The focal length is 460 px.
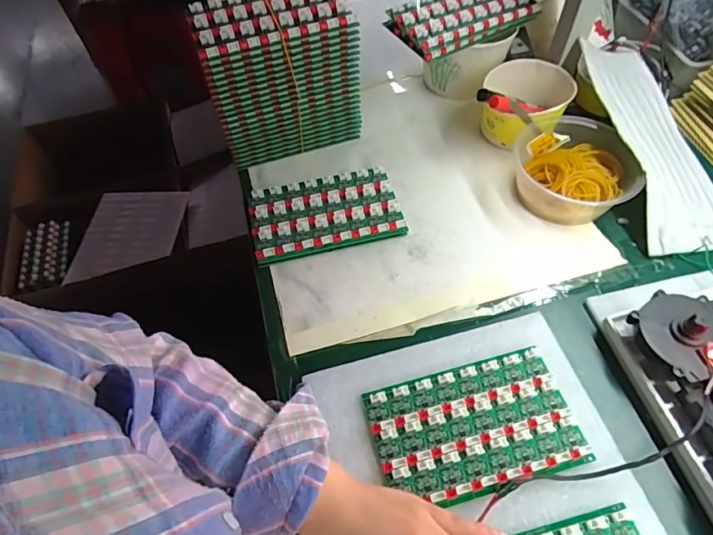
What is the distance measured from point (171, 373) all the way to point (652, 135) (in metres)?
0.593

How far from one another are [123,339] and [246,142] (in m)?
0.328

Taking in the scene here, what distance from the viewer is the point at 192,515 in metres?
0.243

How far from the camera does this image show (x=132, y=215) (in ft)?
3.648

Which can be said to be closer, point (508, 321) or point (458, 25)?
point (508, 321)

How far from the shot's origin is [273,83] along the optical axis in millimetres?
543

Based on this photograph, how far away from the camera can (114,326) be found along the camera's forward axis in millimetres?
348

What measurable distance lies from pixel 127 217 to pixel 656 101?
1067mm

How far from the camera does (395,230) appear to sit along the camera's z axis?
53.6 cm

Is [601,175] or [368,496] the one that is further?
[601,175]

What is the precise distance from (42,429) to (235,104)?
1.428 feet

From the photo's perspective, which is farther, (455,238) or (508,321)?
(455,238)

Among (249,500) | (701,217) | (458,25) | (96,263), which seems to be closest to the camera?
(249,500)

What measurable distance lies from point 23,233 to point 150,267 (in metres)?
0.498

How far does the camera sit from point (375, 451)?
1.315 feet

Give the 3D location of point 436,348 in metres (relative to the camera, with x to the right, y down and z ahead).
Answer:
(0.078, 0.079, 0.452)

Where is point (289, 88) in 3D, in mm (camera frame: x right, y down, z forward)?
(-81, -213, 554)

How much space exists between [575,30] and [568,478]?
511 millimetres

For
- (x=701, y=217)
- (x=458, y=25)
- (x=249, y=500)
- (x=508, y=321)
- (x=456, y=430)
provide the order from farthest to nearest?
1. (x=458, y=25)
2. (x=701, y=217)
3. (x=508, y=321)
4. (x=456, y=430)
5. (x=249, y=500)

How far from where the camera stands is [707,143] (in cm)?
60.2

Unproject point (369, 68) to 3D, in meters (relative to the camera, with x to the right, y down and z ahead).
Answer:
(0.020, -0.302, 0.703)

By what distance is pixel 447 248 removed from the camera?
1.750 feet

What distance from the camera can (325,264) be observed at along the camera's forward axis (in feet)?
1.721
